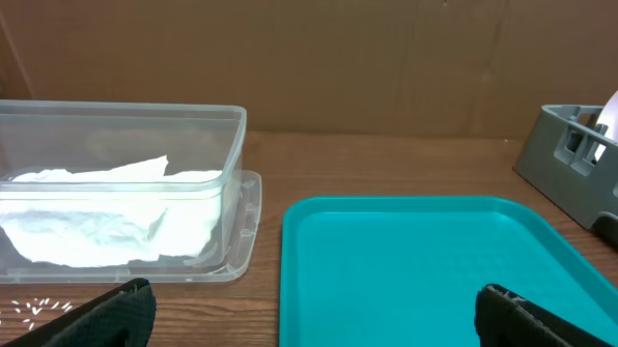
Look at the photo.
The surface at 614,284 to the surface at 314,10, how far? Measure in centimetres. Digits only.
50.1
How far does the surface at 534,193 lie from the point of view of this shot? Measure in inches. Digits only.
18.3
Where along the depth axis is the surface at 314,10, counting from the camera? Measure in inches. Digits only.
20.2
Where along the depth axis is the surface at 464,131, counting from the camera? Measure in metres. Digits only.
0.623
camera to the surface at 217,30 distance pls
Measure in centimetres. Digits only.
52.9
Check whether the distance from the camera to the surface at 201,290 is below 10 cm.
No
